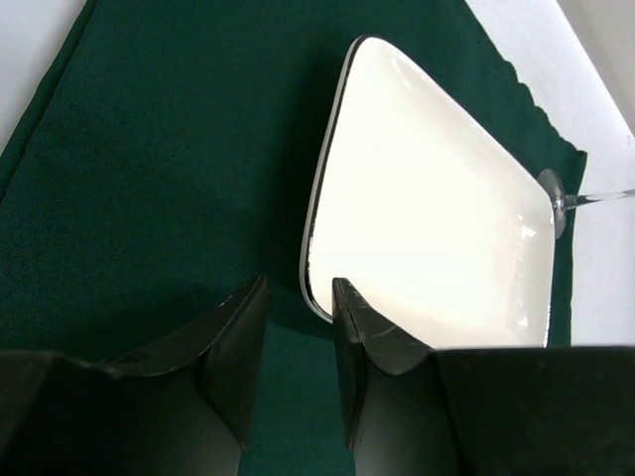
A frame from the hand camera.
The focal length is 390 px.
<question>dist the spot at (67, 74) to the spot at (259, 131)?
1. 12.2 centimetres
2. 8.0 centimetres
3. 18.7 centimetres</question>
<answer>2.</answer>
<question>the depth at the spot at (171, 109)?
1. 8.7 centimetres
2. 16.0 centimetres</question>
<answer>2.</answer>
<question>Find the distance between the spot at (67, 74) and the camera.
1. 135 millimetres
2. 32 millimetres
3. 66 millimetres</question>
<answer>1.</answer>
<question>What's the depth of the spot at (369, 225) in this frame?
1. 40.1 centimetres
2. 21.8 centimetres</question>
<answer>2.</answer>
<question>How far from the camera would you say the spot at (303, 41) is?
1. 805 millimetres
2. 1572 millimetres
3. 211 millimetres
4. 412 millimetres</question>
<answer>3.</answer>
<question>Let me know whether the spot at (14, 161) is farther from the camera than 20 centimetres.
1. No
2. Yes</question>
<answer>1.</answer>
